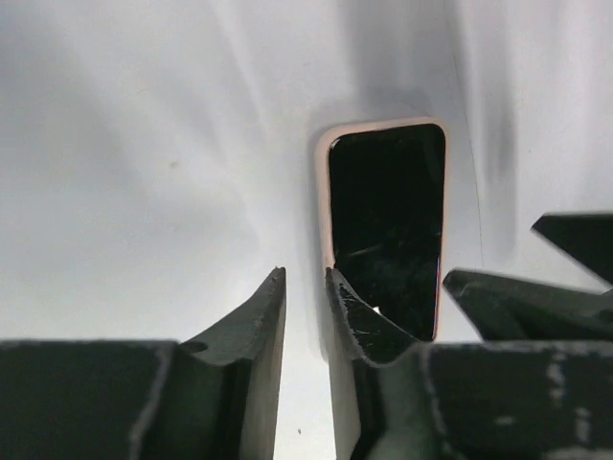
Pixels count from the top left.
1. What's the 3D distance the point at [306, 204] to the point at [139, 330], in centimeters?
10.4
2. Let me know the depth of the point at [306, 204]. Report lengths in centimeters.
19.4
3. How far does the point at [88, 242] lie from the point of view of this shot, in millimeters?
163
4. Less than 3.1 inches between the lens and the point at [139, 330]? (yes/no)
No
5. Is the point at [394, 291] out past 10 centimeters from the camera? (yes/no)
Yes
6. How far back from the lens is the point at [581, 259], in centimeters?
20.3
